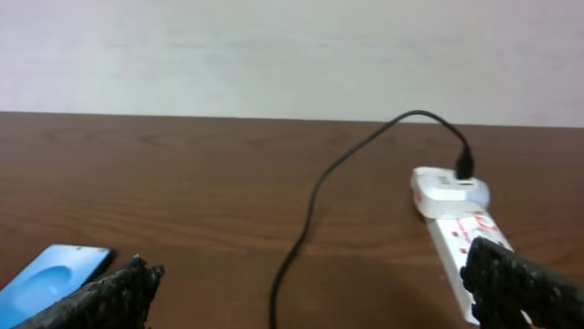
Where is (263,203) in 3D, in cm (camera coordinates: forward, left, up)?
(40.0, 3.5, -4.9)

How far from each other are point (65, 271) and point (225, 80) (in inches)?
16.16

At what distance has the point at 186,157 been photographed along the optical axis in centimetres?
50.9

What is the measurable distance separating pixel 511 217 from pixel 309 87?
38.2 centimetres

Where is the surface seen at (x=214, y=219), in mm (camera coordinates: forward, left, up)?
(378, 93, -65)

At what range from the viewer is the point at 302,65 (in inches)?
22.53

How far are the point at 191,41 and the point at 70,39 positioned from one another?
0.803 feet

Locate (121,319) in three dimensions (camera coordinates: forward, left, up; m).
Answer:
(0.081, 0.044, -0.040)

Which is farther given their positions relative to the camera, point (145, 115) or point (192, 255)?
point (145, 115)

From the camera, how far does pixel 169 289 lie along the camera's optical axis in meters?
0.294

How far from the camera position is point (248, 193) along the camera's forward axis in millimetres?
421

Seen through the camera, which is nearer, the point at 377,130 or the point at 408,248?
the point at 408,248

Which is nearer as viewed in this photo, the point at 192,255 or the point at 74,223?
the point at 192,255

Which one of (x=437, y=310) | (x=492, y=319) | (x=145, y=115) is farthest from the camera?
(x=145, y=115)

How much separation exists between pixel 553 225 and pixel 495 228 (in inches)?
3.86

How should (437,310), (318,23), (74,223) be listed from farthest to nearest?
(318,23), (74,223), (437,310)

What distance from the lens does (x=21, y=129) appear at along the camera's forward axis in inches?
24.26

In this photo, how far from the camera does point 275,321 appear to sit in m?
0.264

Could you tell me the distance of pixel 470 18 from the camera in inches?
19.64

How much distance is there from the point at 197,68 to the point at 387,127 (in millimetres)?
373

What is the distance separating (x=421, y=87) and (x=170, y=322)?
20.81 inches

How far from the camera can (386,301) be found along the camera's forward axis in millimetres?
278

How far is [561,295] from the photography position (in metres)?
0.063
